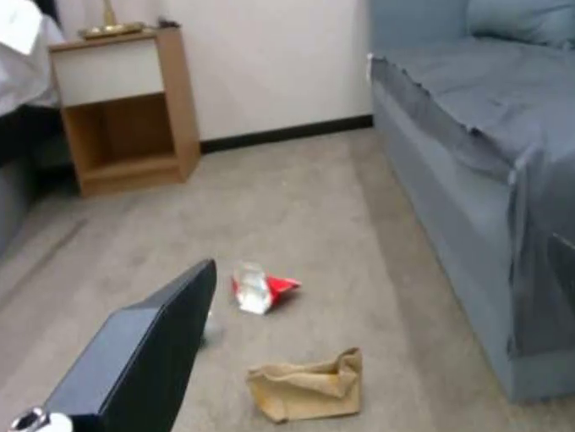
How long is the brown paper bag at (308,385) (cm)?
17.4

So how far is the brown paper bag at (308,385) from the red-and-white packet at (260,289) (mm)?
291

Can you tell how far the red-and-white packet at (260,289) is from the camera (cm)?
89.4

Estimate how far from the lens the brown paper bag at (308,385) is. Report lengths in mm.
643

